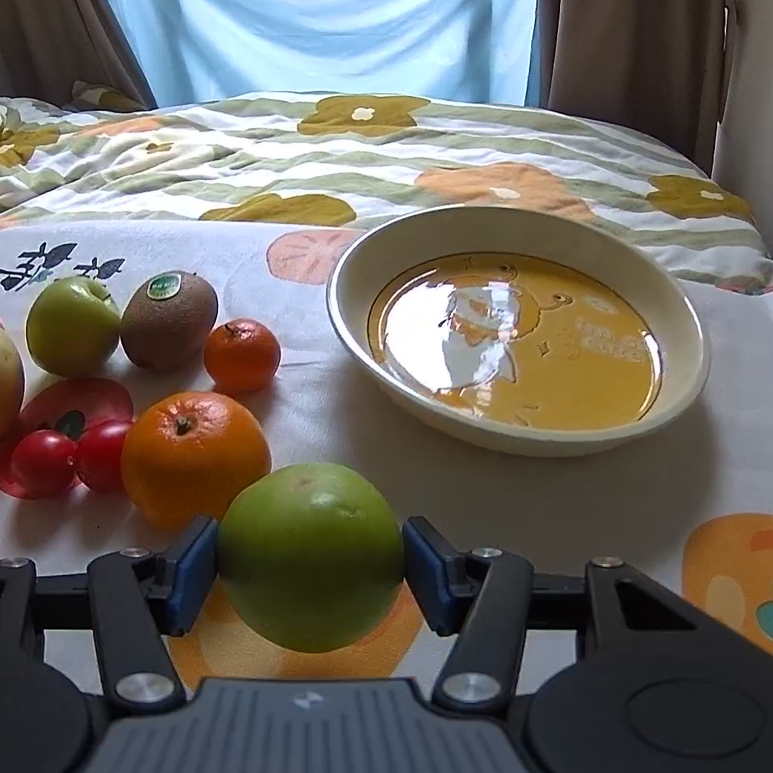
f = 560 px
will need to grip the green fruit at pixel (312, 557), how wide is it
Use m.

0.044

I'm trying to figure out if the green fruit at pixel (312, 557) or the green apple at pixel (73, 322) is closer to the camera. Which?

green fruit

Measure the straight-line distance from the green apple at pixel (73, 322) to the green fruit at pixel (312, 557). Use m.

0.205

